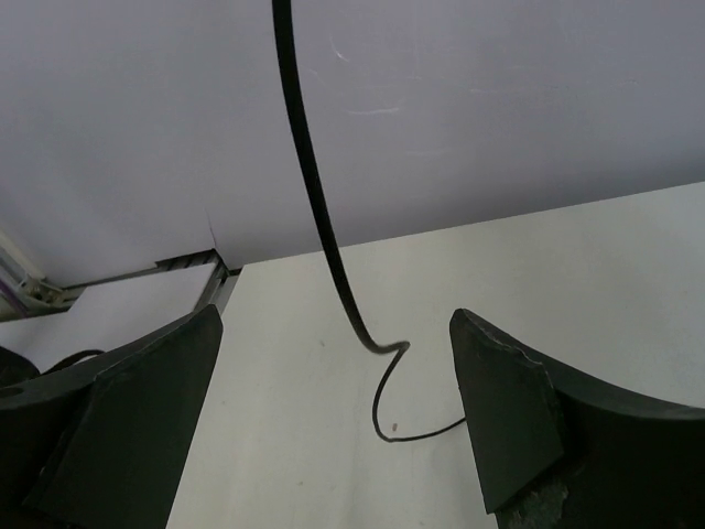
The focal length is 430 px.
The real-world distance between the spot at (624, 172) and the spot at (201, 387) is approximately 20.1 inches.
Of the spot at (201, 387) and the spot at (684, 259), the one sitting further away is the spot at (684, 259).
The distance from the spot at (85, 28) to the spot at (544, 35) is 17.8 inches.
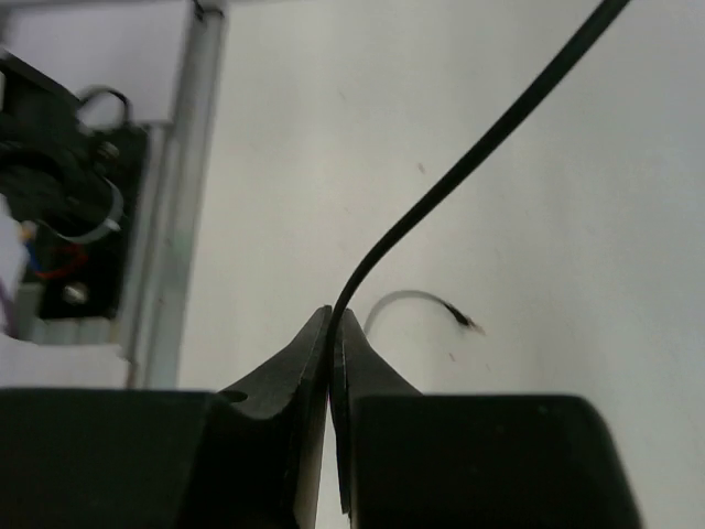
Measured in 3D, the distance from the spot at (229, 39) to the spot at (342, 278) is 11.5 inches.
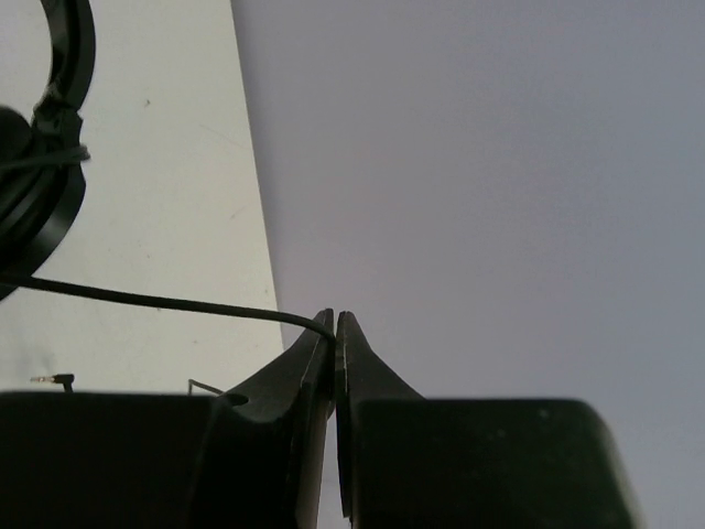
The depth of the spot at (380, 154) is 21.4 inches.
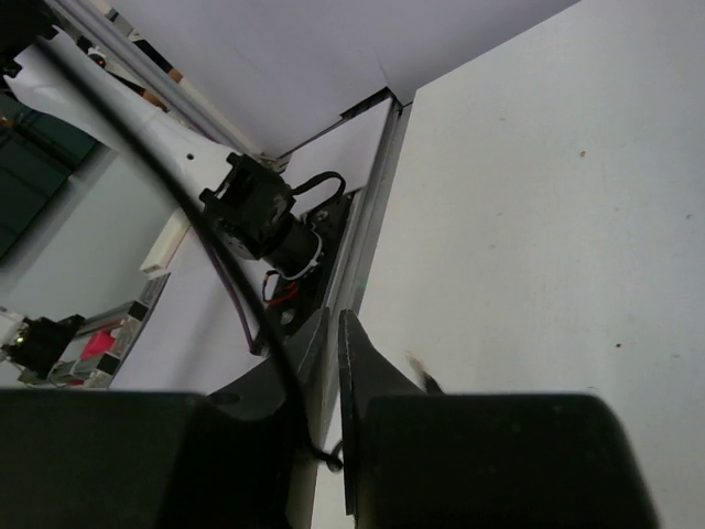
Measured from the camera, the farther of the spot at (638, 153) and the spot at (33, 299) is the spot at (33, 299).
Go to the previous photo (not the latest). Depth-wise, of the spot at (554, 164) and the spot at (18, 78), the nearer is the spot at (18, 78).
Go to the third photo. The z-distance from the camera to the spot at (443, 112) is 19.7 inches.
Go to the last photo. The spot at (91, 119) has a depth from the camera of 14.9 inches.
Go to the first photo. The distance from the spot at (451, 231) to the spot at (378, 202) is 3.8 inches.
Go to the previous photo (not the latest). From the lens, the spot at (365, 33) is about 19.7 inches away.
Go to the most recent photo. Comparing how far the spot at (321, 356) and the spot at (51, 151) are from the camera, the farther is the spot at (51, 151).
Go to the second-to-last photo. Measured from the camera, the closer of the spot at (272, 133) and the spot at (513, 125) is the spot at (513, 125).
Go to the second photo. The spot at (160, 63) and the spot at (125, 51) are 1.7 inches apart.
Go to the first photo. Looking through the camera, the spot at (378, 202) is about 20.8 inches away.
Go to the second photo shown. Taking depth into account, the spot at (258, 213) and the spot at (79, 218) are 5.8 inches apart.
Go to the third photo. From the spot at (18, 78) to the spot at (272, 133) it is 12.1 inches.
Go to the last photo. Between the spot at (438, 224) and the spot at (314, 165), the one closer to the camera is the spot at (438, 224).
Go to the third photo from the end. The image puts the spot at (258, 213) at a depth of 14.8 inches.
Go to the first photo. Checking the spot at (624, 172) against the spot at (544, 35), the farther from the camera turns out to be the spot at (624, 172).
